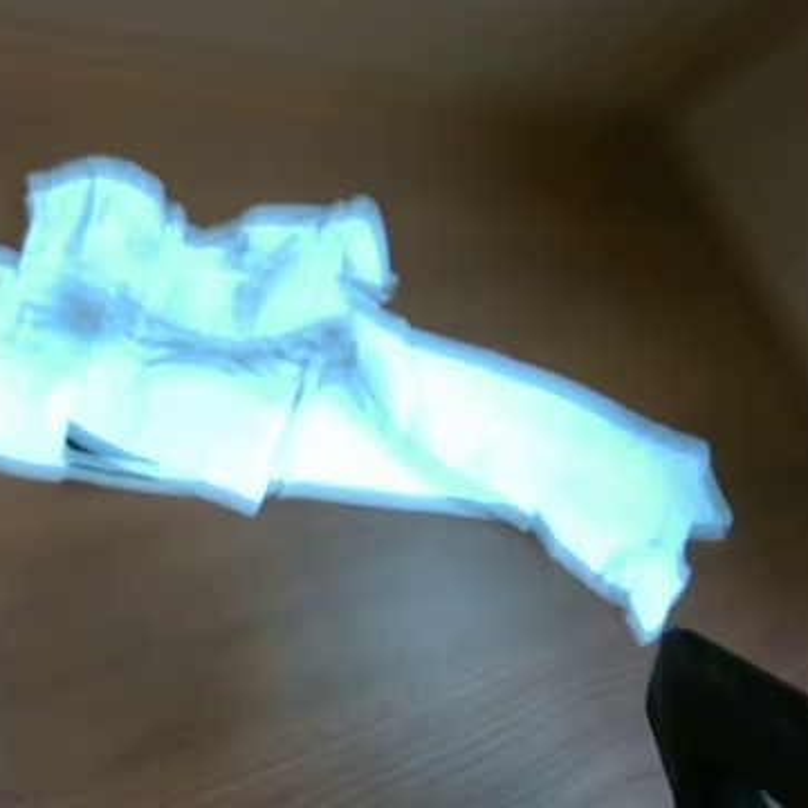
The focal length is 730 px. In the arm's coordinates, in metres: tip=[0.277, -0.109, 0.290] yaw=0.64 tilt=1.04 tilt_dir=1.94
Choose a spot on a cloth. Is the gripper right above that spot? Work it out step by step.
Cloth: pixel (155, 355)
Where the gripper would land: (29, 775)
Gap right in the image ≈ 0.031 m
Gap up in the image ≈ 0.236 m
Image right, in the arm's axes = (cos(yaw), sin(yaw)) = (cos(0.64), sin(0.64)) = (0.802, 0.597)
Image up, in the arm's axes = (-sin(yaw), cos(yaw)) = (-0.597, 0.802)
Move = gap right * image right + gap up * image up = 0.031 * (0.802, 0.597) + 0.236 * (-0.597, 0.802) = (-0.116, 0.208) m
New position = tip + move = (0.277, -0.109) + (-0.116, 0.208) = (0.161, 0.099) m
Distance to move = sqrt((-0.116)^2 + 0.208^2) = 0.238 m
Lined up (within 0.02 m)? 0.238 >= 0.02, so no
